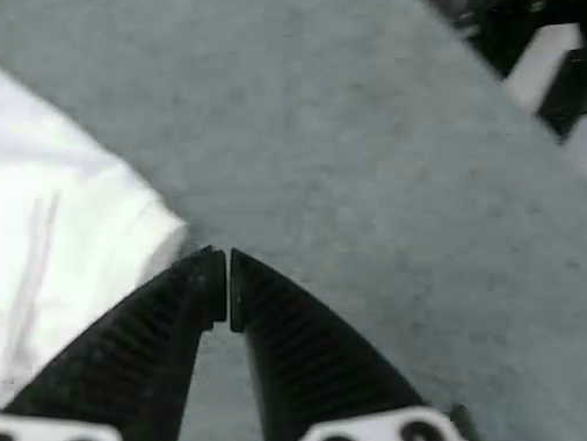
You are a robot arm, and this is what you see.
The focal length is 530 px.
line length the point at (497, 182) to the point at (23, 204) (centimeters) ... 28
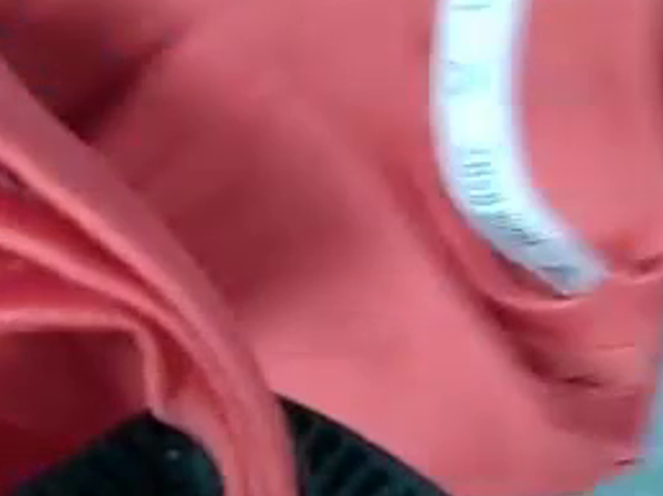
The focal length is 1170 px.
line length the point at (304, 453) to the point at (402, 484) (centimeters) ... 1
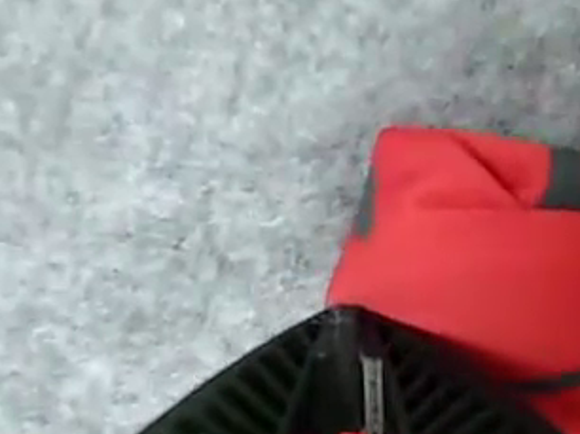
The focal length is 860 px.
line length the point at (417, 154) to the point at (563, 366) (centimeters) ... 4
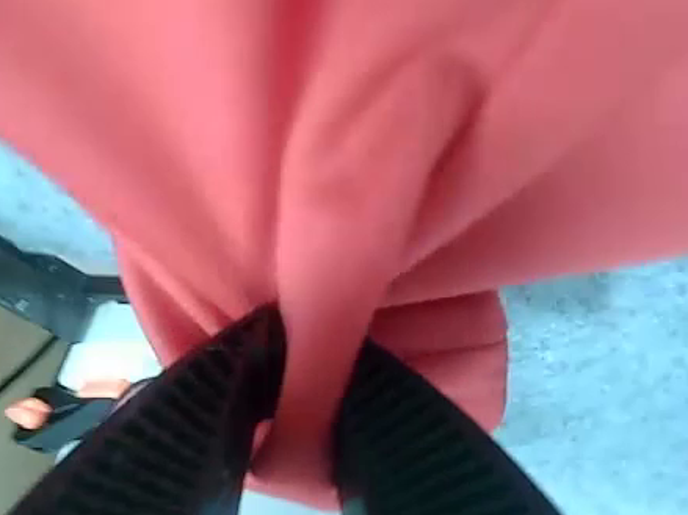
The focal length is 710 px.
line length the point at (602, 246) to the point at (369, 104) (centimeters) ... 6
